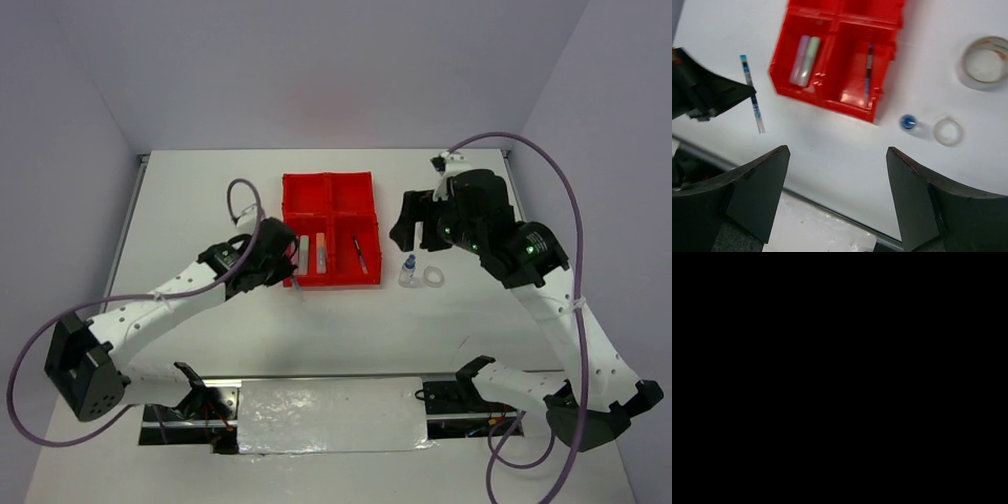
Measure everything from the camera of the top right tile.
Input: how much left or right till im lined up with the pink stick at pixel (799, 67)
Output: 0.10 meters left
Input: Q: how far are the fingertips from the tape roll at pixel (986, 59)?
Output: 0.39 meters
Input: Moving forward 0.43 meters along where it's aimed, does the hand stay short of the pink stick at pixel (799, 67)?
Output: nope
